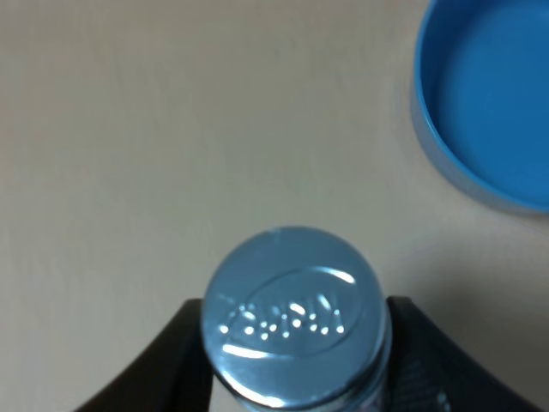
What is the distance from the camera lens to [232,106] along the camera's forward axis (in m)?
0.27

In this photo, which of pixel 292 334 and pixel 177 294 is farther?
pixel 177 294

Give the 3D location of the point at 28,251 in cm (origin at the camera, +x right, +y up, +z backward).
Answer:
(-12.1, -2.5, -26.1)

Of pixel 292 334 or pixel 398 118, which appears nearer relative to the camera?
pixel 292 334

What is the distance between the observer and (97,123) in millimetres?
276

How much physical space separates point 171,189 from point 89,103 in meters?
0.07

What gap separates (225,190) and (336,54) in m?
0.09

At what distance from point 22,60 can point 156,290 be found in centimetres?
14.7

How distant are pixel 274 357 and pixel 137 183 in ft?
0.63

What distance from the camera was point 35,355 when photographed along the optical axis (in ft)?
0.82

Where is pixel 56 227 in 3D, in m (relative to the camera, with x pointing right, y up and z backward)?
(-0.108, -0.012, -0.263)

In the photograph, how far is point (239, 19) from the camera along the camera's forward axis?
0.945ft

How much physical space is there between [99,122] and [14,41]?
0.07m

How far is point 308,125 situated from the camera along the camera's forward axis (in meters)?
0.26

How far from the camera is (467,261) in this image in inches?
9.47

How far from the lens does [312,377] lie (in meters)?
0.09

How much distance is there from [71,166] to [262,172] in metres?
0.10

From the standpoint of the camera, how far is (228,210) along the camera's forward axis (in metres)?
0.26

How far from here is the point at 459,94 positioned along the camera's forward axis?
0.826 feet

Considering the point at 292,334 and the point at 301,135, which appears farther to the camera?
the point at 301,135

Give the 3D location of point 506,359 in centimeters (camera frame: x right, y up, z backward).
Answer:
(10.2, -6.8, -23.0)
